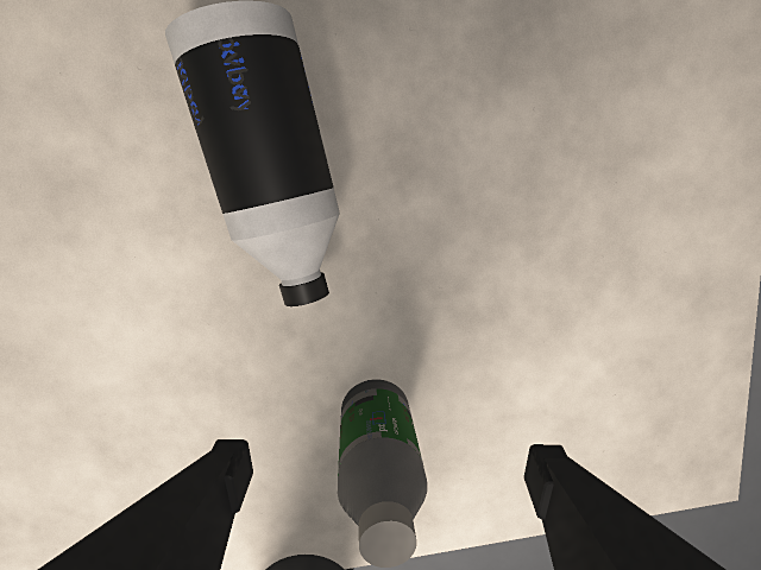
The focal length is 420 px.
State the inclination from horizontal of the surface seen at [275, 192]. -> 8 degrees
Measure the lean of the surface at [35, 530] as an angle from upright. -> 90 degrees
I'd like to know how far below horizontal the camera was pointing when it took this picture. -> 75 degrees
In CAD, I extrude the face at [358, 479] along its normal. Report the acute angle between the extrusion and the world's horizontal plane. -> 30 degrees
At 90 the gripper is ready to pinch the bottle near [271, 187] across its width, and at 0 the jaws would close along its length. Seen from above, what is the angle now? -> 77 degrees
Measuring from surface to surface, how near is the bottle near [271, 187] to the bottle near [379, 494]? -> 8.6 cm
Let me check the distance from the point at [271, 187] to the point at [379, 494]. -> 17.7 cm
